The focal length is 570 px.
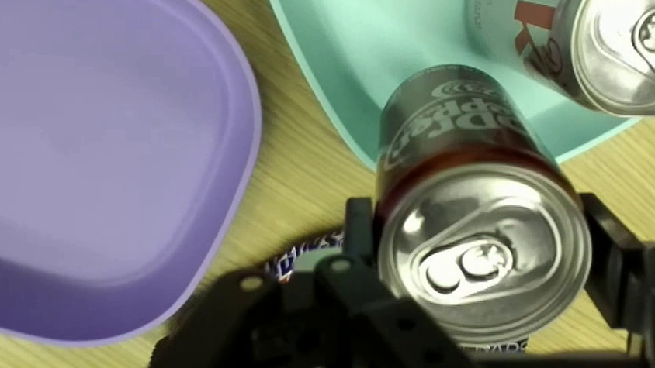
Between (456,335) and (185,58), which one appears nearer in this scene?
(456,335)

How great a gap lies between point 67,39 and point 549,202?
21.8cm

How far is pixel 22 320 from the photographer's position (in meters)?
0.277

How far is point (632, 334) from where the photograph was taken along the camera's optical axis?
12.5cm

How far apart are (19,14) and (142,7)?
2.03 inches

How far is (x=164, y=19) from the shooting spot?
0.256m

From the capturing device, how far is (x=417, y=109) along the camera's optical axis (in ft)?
0.590

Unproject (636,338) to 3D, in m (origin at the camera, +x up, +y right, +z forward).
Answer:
(-0.032, 0.064, 0.115)

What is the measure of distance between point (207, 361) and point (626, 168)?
0.268m

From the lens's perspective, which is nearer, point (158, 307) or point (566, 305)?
point (566, 305)

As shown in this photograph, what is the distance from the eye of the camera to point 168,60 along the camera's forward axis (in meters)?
0.262

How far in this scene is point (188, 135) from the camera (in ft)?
0.907

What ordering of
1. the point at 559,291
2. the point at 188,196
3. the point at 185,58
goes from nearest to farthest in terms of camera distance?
1. the point at 559,291
2. the point at 185,58
3. the point at 188,196

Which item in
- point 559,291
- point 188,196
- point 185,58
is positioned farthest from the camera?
point 188,196

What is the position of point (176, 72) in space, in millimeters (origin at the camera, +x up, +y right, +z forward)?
(51, -69, 265)

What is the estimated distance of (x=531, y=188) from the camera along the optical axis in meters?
0.138

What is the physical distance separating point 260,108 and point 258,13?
45 mm

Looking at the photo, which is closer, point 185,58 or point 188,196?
point 185,58

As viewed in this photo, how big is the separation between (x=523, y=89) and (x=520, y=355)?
0.202 meters

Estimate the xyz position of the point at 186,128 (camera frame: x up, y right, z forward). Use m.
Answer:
(0.027, -0.066, 0.275)

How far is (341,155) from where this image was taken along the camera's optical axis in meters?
0.284

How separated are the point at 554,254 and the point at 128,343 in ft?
0.826

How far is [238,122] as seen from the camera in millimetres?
268
